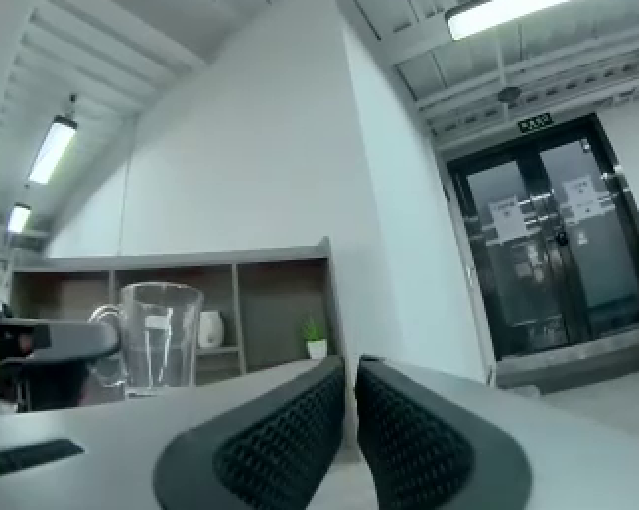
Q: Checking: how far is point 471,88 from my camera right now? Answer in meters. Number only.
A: 2.04
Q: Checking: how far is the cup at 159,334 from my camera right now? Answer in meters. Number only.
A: 0.25
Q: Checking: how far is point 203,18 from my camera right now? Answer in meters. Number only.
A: 1.47
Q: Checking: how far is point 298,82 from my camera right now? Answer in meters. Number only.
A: 1.17
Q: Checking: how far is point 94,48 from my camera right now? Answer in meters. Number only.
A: 1.53
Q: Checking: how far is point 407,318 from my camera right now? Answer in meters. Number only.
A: 0.89
